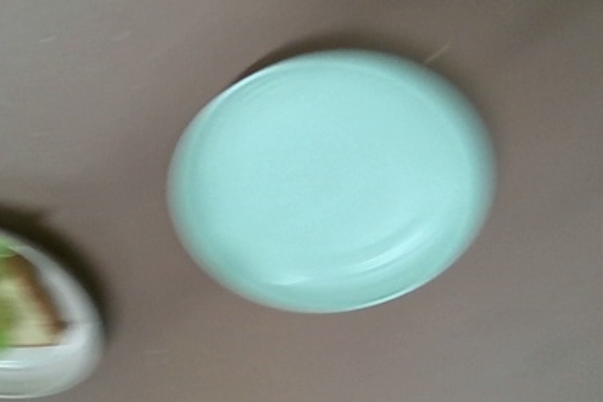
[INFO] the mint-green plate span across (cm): 21
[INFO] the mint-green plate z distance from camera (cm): 41
